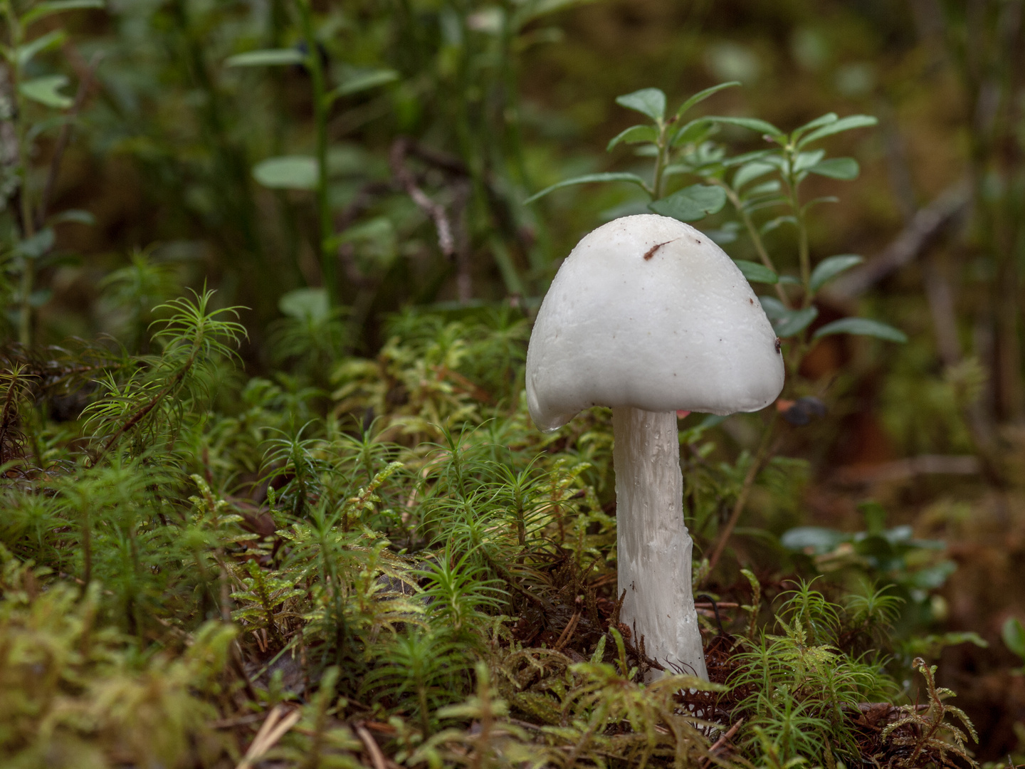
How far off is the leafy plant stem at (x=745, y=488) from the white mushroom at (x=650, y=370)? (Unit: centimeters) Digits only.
8.5
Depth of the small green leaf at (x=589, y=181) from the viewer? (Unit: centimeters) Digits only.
22.6
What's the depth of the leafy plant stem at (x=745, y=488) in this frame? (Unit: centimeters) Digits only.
25.8
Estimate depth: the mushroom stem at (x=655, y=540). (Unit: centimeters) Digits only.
21.3
